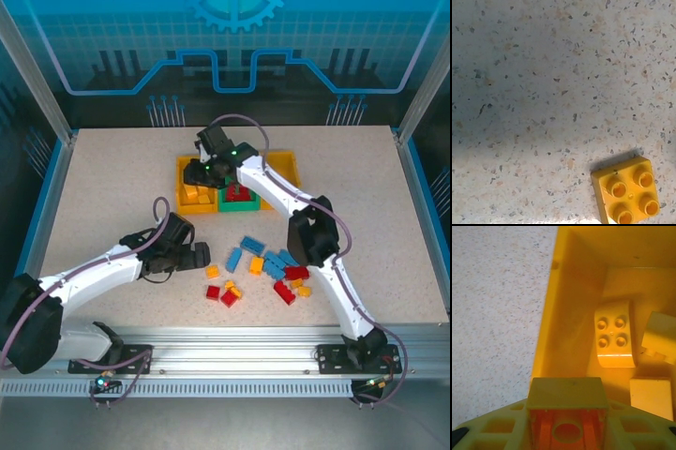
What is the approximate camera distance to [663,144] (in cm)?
17.7

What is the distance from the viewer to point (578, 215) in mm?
162

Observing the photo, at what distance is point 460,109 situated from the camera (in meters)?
0.137

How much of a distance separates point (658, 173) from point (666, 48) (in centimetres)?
7.1

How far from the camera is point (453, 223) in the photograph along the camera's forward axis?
14.0cm

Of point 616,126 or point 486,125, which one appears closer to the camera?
point 486,125

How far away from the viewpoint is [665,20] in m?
0.171

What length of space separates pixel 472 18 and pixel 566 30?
0.047 meters

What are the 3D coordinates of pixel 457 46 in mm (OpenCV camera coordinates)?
(-50, -31, 134)

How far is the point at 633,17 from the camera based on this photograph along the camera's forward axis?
16.4cm

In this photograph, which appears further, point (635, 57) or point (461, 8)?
point (635, 57)

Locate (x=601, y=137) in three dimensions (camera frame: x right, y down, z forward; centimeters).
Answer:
(2.0, 1.4, 16.3)

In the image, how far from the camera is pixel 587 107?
159 millimetres

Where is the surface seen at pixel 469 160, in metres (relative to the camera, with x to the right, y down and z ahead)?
(-0.046, 0.023, 0.140)

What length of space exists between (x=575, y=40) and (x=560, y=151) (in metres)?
0.058

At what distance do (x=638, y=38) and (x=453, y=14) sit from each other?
0.320 feet

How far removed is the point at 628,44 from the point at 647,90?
28mm

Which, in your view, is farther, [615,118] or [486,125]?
[615,118]

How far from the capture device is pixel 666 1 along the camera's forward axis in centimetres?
17.0

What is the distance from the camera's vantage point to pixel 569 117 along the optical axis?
0.156 metres

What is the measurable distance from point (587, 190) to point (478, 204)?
58mm
